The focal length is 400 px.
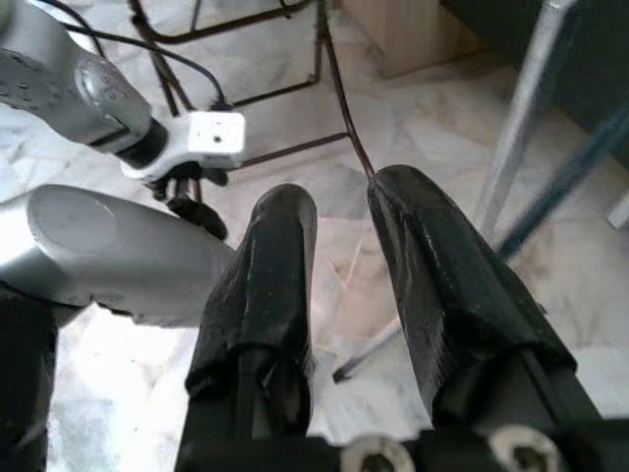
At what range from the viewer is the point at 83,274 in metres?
0.268

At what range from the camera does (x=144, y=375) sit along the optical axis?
2.879 ft

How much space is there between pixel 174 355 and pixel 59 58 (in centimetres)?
75.4

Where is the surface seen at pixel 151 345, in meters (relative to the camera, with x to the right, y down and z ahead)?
(-0.377, 0.263, 0.913)

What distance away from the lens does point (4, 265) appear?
24.7 cm

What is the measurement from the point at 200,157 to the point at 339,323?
2.011 feet

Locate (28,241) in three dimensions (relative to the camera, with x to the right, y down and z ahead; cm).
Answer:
(-18.0, 0.7, 24.9)

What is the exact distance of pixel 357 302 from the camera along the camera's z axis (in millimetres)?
905

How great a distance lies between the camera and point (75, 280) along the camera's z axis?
26.7cm

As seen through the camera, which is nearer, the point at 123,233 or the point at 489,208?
the point at 123,233

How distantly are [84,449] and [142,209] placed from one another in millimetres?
749

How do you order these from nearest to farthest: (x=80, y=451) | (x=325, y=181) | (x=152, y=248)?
1. (x=152, y=248)
2. (x=80, y=451)
3. (x=325, y=181)

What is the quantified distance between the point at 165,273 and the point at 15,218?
10.5 centimetres

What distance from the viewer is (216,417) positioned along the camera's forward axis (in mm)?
70

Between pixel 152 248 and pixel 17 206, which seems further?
pixel 152 248

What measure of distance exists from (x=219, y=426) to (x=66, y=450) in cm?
98.5

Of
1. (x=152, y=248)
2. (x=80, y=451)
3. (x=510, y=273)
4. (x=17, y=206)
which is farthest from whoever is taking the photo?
(x=80, y=451)

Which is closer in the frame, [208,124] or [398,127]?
[208,124]

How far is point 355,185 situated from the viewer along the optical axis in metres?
1.092

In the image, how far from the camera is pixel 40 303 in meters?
0.262

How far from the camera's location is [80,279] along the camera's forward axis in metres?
0.269

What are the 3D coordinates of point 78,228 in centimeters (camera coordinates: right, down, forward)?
(-16.2, -0.2, 27.1)

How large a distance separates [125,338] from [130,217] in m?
0.749
